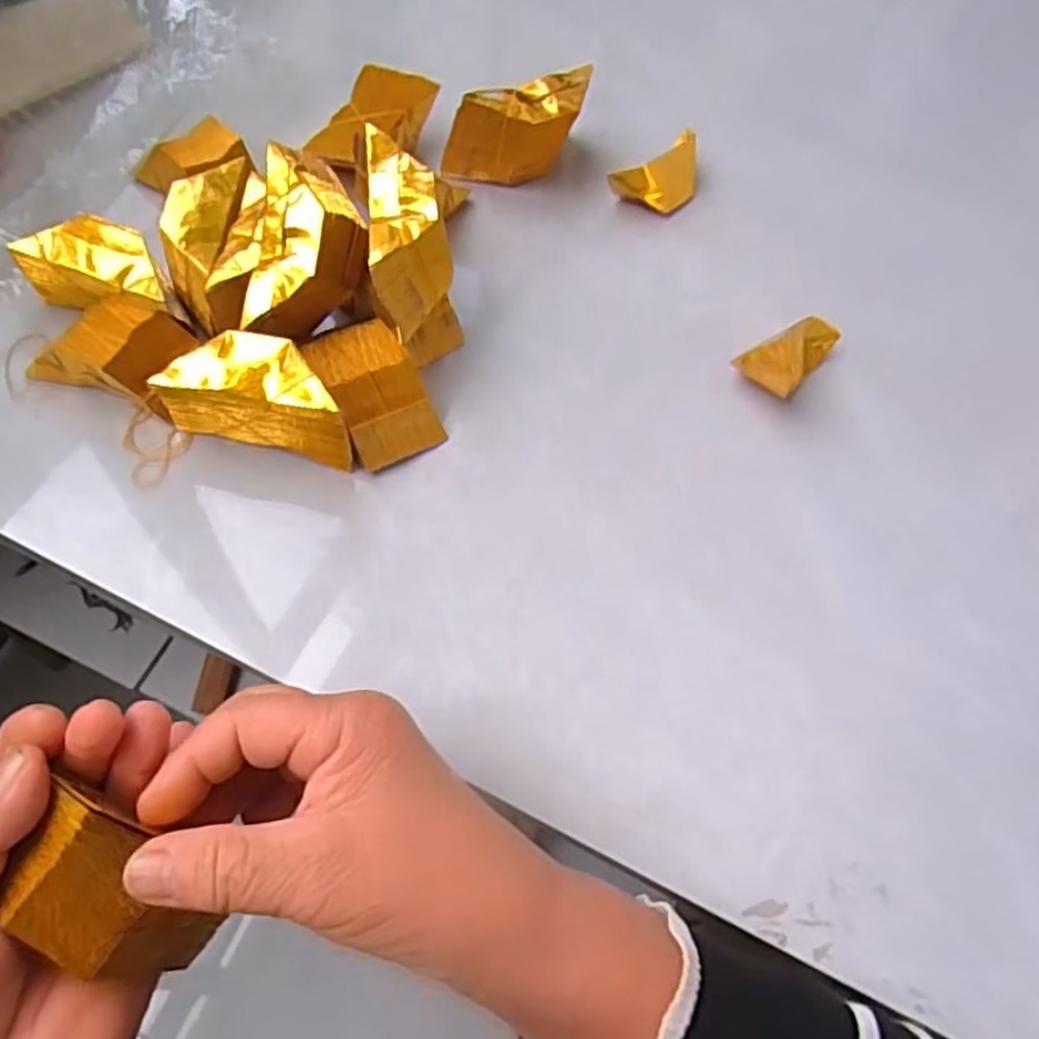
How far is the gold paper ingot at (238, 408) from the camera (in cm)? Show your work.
Edge pixels: (148, 385), (349, 435)
Physical span ≈ 9.7 cm
Span in the image = √((349 - 148)² + (435 - 385)²) = 207 px
Focal length ≈ 810 px
Distance = focal length × physical span / span in the image = 810 × 9.7 / 207 = 38.0 cm
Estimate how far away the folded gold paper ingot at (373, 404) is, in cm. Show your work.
Edge pixels: (342, 327), (410, 458)
Physical span ≈ 7.1 cm
Span in the image = √((410 - 342)² + (458 - 327)²) = 148 px
Distance = focal length × physical span / span in the image = 810 × 7.1 / 148 = 38.9 cm
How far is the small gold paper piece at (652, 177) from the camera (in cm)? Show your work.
Edge pixels: (609, 187), (696, 137)
Physical span ≈ 5.9 cm
Span in the image = √((696 - 609)² + (187 - 137)²) = 100 px
Distance = focal length × physical span / span in the image = 810 × 5.9 / 100 = 47.8 cm
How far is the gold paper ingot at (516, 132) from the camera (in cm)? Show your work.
Edge pixels: (440, 170), (592, 66)
Physical span ≈ 10.7 cm
Span in the image = √((592 - 440)² + (170 - 66)²) = 184 px
Distance = focal length × physical span / span in the image = 810 × 10.7 / 184 = 47.1 cm
